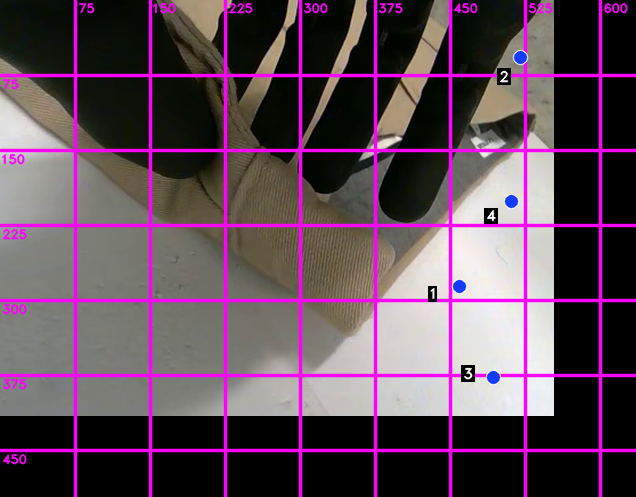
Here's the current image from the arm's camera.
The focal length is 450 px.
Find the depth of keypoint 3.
approximately 7.0 inches
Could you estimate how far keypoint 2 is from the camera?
approximately 22.3 inches
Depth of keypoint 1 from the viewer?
approximately 8.1 inches
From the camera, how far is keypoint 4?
approximately 12.3 inches
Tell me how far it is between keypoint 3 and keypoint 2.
approximately 20.3 inches
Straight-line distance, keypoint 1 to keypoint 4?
approximately 5.4 inches
